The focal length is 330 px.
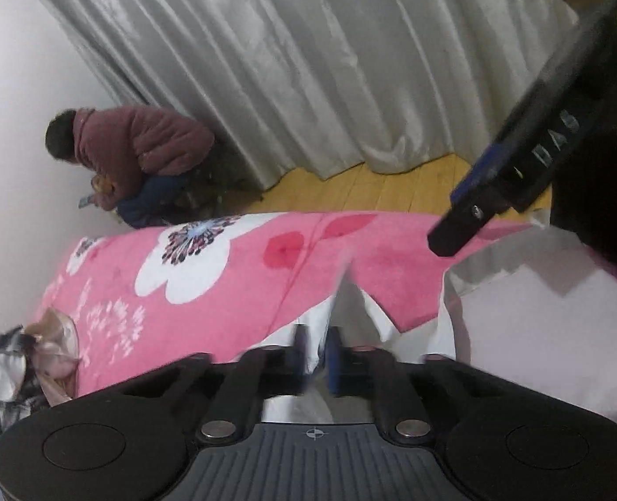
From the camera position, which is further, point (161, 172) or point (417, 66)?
point (161, 172)

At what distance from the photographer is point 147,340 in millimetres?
338

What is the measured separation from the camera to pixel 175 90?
1.16 m

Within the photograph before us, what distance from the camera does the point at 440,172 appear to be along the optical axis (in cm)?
99.4

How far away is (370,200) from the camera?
108.2cm

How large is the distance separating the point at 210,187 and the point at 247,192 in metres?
0.21

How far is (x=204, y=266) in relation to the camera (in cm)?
36.2

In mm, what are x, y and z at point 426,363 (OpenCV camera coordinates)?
(34, 33, 87)

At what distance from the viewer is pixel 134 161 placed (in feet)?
3.40

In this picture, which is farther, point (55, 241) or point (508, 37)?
point (55, 241)

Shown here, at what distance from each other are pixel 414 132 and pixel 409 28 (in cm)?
35.3

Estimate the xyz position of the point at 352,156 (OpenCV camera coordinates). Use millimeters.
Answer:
(163, -353, 1194)

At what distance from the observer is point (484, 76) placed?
2.324ft

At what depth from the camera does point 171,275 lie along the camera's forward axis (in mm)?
391

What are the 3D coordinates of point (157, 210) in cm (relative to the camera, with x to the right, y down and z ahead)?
(-58.2, -15.5, 116.9)

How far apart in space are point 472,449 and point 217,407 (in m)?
0.05

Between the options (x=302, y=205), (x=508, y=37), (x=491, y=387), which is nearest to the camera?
(x=491, y=387)

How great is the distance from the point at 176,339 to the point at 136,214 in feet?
3.29

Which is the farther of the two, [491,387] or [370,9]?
[370,9]

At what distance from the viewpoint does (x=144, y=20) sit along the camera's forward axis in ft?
2.93

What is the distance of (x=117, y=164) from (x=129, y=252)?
26.38 inches

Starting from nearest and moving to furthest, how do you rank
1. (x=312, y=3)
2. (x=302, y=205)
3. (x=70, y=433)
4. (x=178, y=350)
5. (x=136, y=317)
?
1. (x=70, y=433)
2. (x=178, y=350)
3. (x=136, y=317)
4. (x=312, y=3)
5. (x=302, y=205)

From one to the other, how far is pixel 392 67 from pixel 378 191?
424mm
